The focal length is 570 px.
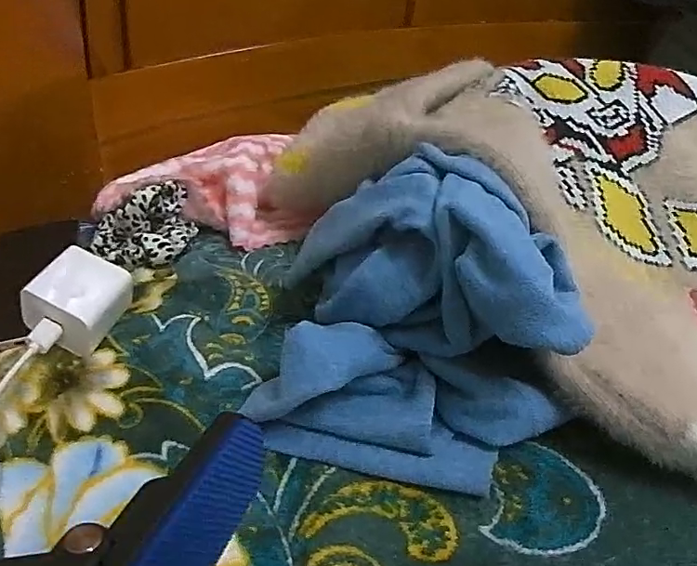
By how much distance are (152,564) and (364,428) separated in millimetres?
158

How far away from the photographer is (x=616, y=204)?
28.2 centimetres

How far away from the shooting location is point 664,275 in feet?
0.888

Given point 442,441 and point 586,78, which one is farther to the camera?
point 586,78

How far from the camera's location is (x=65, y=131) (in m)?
0.396

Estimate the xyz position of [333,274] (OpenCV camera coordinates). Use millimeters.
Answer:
(-7, -4, 274)

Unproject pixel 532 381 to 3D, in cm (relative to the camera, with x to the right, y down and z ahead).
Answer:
(7.9, 4.4, 23.6)

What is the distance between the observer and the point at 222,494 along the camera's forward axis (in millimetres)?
101

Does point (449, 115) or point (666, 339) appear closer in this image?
point (666, 339)

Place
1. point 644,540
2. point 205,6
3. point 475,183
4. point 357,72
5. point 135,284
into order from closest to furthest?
point 644,540 → point 475,183 → point 135,284 → point 205,6 → point 357,72

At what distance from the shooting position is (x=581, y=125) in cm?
29.9

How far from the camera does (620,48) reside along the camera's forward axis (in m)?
0.634

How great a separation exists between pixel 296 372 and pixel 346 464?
44mm

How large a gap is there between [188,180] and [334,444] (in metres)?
0.231

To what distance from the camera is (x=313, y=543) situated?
0.659 ft

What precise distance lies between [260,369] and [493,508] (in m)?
0.132

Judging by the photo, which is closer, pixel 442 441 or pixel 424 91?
pixel 442 441

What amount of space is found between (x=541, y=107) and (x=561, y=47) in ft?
1.146

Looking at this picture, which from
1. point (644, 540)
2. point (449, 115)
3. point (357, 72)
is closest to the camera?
point (644, 540)

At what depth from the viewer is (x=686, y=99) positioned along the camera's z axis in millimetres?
291

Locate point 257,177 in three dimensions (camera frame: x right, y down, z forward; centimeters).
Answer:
(-6.7, -7.4, 40.2)

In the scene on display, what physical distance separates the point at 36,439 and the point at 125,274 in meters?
0.110

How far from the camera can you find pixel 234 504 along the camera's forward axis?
10.5 cm
